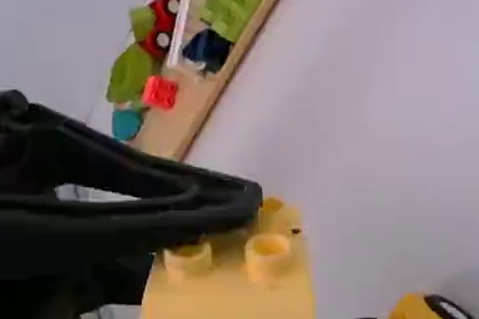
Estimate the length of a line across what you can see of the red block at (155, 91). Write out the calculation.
Real size: about 3.6 cm
Opposite edges: (144, 88), (174, 97)
Apparent size = sqrt((174 - 144)^2 + (97 - 88)^2) = 31 px
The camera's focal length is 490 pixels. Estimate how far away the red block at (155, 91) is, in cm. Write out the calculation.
Depth = focal length * real size / apparent size = 490 * 3.6 / 31 = 56.9 cm
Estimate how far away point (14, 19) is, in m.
0.770
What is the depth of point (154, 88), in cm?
56.8
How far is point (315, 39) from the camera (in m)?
0.402
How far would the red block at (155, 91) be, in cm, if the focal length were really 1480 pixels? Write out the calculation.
Depth = focal length * real size / apparent size = 1480 * 3.6 / 31 = 171.9 cm
